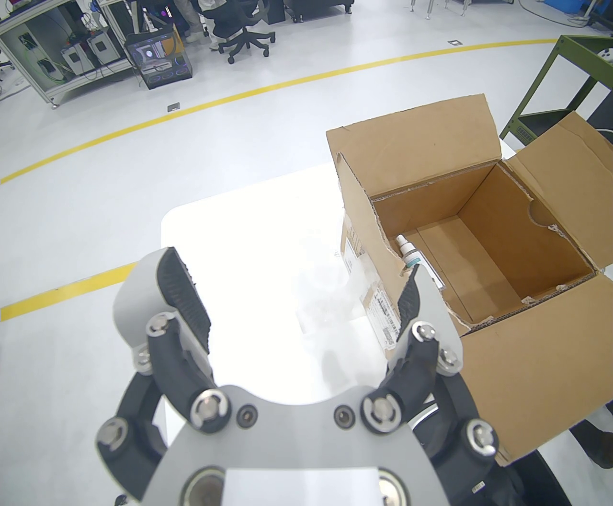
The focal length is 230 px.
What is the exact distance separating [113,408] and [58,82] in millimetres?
3295

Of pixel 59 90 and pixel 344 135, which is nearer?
pixel 344 135

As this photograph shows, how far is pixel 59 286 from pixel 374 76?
110.48 inches

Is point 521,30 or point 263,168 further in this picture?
point 521,30

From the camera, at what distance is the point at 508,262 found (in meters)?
0.437

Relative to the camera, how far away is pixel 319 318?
0.455 meters

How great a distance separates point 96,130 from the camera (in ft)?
6.365

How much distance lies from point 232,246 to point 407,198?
0.394 metres

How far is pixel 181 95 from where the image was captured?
2069 millimetres

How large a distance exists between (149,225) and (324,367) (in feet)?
4.658

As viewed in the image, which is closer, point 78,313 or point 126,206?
point 78,313

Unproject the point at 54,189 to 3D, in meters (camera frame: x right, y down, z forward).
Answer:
(-1.872, -0.515, 1.634)

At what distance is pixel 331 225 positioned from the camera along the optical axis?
55.6 centimetres

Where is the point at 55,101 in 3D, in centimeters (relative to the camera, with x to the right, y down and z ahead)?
(-279.6, -177.7, 234.8)

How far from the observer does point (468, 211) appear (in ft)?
1.616

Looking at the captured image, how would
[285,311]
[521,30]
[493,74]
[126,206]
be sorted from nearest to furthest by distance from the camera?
[285,311] < [126,206] < [493,74] < [521,30]

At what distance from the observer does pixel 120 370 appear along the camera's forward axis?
1.017 metres

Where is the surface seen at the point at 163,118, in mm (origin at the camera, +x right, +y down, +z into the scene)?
(-1167, -1197, 1921)

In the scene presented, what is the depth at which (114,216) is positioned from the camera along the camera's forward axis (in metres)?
1.444

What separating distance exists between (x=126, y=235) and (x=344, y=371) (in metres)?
1.522

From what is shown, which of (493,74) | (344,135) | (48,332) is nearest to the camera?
(344,135)

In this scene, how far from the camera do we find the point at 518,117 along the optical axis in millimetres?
898

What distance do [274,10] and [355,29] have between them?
103.9 cm
